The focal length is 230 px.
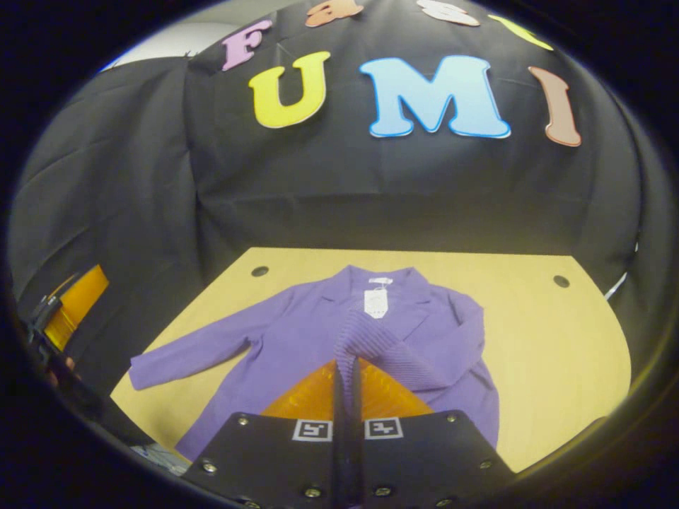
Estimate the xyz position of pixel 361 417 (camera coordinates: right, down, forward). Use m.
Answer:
(0.008, 0.075, 0.069)

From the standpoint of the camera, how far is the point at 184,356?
1.053 ft

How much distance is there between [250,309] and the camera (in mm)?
456

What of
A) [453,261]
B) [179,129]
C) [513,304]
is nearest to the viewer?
[513,304]

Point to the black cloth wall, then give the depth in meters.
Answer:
(387, 191), 0.568 meters

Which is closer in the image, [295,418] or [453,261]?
[295,418]

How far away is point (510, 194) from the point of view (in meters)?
0.437

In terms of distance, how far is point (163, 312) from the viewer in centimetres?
74.4

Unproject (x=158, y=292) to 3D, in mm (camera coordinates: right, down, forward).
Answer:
(-773, 174, 728)

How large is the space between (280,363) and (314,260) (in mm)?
362

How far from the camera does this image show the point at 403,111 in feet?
1.449

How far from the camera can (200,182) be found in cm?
78.6

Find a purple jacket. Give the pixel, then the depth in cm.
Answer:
[288,346], 35.6 cm

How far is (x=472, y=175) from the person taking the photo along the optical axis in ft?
1.494

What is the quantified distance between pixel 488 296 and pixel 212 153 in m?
1.023

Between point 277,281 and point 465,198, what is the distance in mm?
534

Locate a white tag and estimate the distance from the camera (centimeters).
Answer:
(375, 302), 43.8 centimeters

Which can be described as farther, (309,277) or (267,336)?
(309,277)

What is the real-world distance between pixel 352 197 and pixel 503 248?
46.2 centimetres

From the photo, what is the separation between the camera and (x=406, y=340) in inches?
13.54

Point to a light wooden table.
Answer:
(549, 353)
